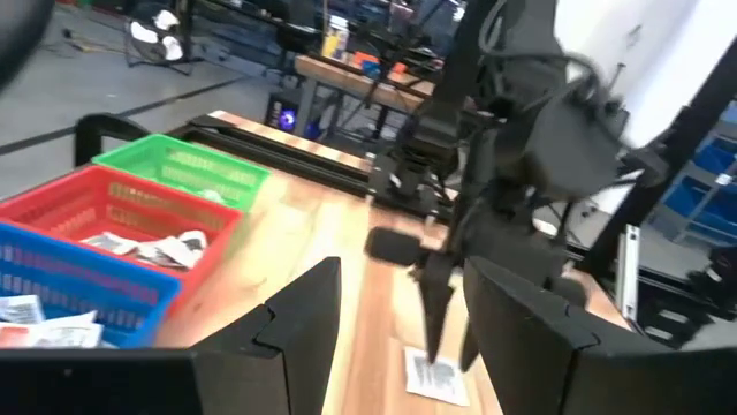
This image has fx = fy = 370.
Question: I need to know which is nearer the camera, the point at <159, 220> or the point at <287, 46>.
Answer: The point at <159, 220>.

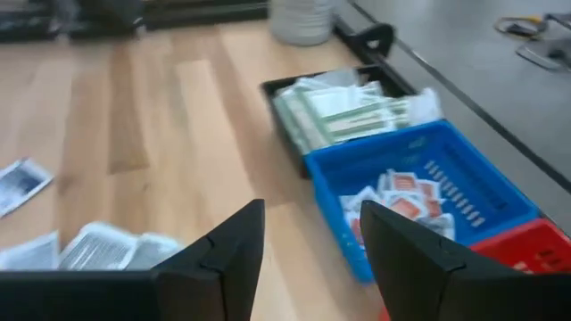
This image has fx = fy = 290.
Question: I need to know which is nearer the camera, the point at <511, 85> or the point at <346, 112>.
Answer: The point at <346, 112>.

